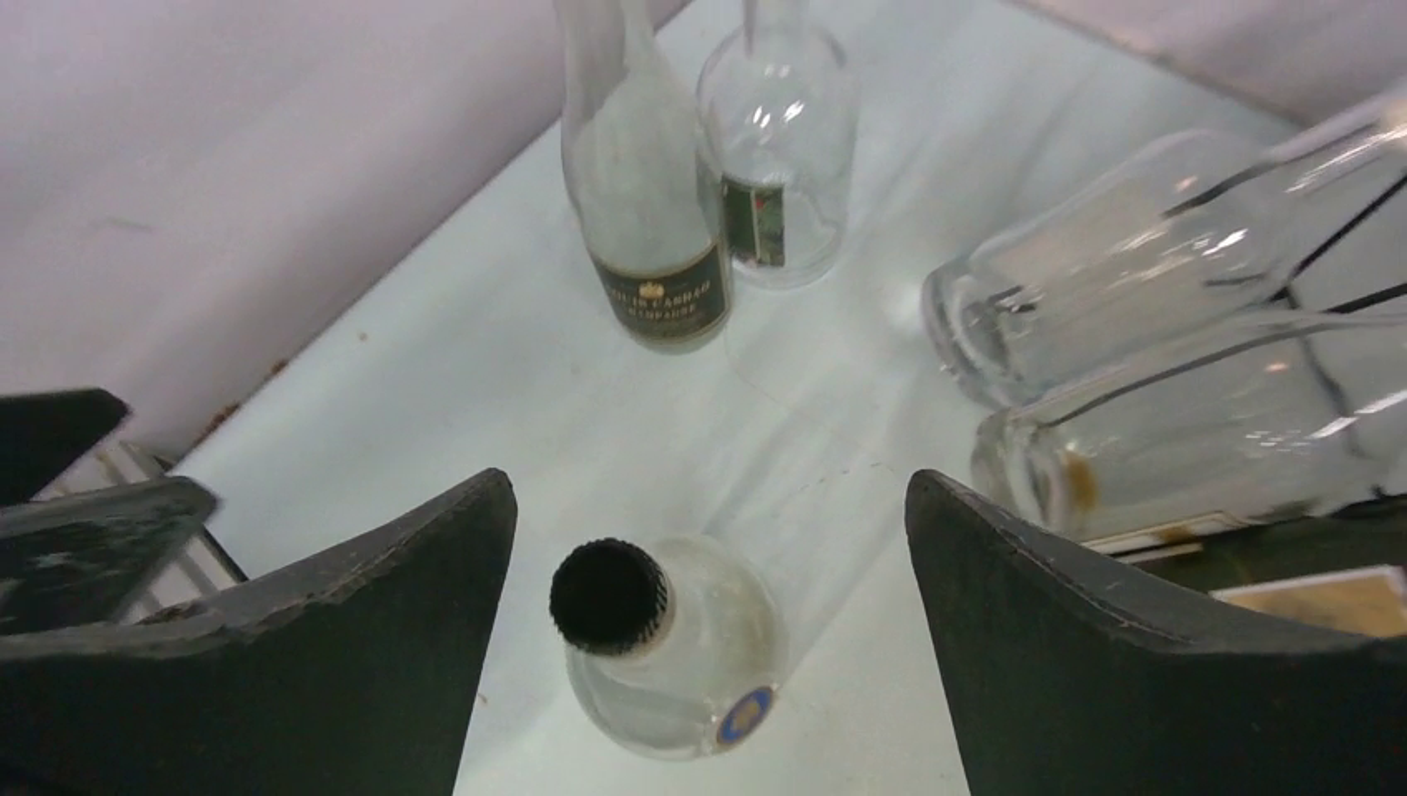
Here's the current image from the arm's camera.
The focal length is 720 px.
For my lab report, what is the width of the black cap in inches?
1.1 inches wide.

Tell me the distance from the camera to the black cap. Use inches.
6.8 inches, roughly.

